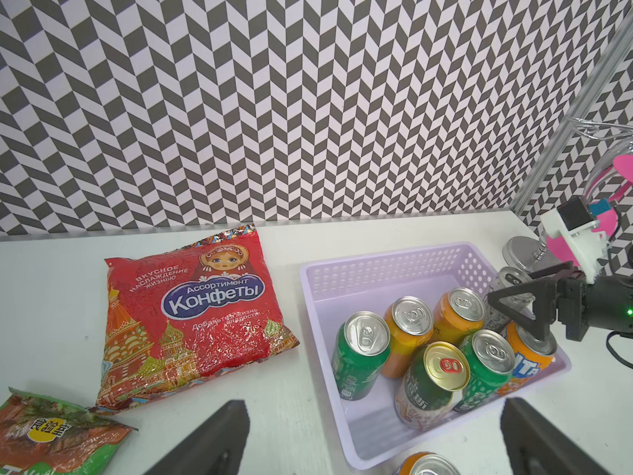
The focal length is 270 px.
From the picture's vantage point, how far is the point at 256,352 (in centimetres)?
36.0

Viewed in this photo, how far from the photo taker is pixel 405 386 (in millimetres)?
313

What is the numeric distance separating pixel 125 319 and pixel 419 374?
0.365 meters

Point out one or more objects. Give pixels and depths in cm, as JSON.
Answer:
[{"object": "gold-topped can", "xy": [446, 366], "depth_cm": 27.8}]

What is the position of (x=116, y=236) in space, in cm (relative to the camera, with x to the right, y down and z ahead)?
(-35.3, 0.2, 55.1)

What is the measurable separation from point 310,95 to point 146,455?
20.27 inches

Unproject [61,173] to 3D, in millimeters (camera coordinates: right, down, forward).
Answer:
(-383, -89, 491)

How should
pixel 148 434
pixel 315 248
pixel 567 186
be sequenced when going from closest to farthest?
1. pixel 148 434
2. pixel 315 248
3. pixel 567 186

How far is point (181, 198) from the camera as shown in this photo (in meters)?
0.553

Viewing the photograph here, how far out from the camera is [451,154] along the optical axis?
2.043 feet

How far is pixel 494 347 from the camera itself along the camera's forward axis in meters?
0.293

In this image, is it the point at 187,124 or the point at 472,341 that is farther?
the point at 187,124

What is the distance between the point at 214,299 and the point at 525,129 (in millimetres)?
797

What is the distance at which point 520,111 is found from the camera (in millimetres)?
590

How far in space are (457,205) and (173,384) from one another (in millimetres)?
749

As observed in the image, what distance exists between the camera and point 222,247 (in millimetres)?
479

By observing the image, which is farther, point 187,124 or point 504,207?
point 504,207

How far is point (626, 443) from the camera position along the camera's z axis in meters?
0.310
